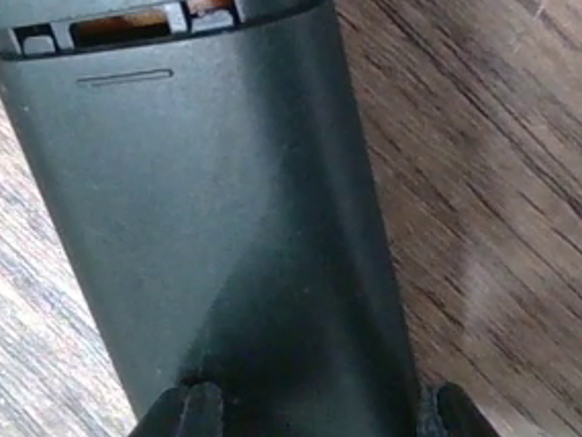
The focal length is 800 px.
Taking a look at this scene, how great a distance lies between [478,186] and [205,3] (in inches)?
1.66

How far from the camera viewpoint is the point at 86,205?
8.7 centimetres

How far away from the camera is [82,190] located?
0.087 meters

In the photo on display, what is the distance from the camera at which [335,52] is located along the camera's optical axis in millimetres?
78

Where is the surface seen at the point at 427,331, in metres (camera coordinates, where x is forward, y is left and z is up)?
(0.105, -0.018, -0.015)

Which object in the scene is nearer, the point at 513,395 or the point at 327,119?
the point at 327,119

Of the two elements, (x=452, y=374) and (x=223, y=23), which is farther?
(x=452, y=374)

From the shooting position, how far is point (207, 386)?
0.091m

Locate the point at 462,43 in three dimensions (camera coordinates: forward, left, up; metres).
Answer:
(0.093, -0.021, 0.021)

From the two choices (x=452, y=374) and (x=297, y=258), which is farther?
(x=452, y=374)

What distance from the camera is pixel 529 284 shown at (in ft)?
0.321

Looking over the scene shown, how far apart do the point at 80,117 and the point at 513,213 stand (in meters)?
0.052

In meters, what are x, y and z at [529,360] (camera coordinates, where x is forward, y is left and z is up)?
(0.101, -0.030, -0.018)

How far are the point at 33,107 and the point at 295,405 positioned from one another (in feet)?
0.142

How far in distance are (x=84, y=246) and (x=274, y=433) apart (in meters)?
0.031

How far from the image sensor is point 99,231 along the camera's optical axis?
0.089 meters

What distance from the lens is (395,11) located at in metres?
0.095

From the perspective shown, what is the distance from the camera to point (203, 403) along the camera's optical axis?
0.088 m

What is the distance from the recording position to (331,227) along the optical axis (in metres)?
0.082

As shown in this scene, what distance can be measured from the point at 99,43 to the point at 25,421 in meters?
0.079
